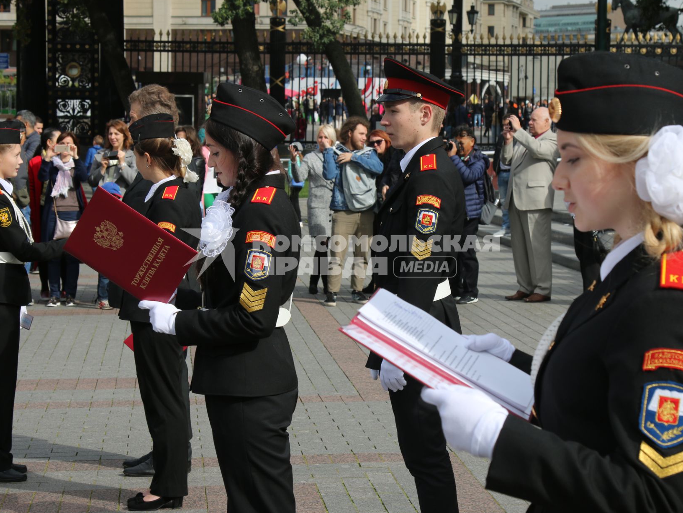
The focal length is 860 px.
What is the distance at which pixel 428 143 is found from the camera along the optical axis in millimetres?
3786

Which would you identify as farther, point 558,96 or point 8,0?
point 8,0

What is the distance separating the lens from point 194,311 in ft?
10.00

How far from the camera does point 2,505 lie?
14.5 feet

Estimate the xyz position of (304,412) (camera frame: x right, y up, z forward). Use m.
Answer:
(-0.26, -1.08, 5.98)

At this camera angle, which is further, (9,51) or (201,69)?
(9,51)

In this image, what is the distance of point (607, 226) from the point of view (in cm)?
179

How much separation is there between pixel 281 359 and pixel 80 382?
4061 millimetres

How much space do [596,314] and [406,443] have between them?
76.2 inches

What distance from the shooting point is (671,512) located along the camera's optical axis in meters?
1.58

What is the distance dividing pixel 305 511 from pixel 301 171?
7.29m

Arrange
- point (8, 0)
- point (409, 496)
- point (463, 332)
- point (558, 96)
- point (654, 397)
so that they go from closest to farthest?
point (654, 397)
point (558, 96)
point (409, 496)
point (463, 332)
point (8, 0)

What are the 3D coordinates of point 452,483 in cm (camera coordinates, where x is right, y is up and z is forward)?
(46, -94, 355)

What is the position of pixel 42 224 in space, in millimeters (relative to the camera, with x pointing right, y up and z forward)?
(-3636, 384, 10403)

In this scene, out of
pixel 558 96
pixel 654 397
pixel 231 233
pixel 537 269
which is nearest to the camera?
pixel 654 397

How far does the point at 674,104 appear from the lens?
1736 millimetres

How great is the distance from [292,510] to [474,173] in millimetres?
7807

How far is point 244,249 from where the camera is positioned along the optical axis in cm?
297

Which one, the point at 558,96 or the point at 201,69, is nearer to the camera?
the point at 558,96

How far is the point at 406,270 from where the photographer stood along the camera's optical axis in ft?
11.6

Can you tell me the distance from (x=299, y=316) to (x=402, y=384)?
611 centimetres

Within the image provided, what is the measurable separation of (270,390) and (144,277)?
0.68 metres

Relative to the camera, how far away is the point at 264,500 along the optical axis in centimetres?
304
